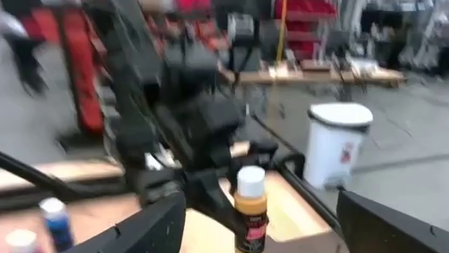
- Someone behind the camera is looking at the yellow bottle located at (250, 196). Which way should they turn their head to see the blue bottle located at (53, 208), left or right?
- Left.
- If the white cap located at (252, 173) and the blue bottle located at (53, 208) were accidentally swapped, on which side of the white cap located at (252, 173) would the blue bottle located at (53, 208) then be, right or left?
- Right.
